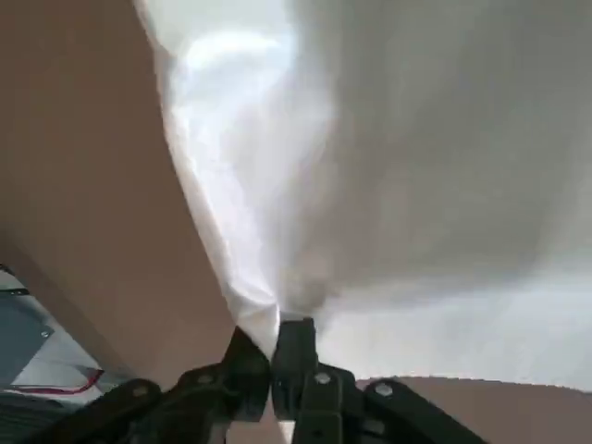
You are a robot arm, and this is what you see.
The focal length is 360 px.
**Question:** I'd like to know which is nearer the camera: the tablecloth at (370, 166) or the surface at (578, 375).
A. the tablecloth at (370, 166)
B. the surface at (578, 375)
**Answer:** A

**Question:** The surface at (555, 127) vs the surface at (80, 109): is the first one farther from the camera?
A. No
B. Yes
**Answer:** A

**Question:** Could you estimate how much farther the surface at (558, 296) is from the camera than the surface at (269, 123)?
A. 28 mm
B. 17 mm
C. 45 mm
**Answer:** A

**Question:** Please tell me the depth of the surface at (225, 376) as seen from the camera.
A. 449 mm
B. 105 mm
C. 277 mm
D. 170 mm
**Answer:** B

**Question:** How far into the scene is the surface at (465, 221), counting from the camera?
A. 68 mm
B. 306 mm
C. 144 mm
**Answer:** C

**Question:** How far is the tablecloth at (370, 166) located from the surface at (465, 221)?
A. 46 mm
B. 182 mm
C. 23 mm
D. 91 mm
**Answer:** A

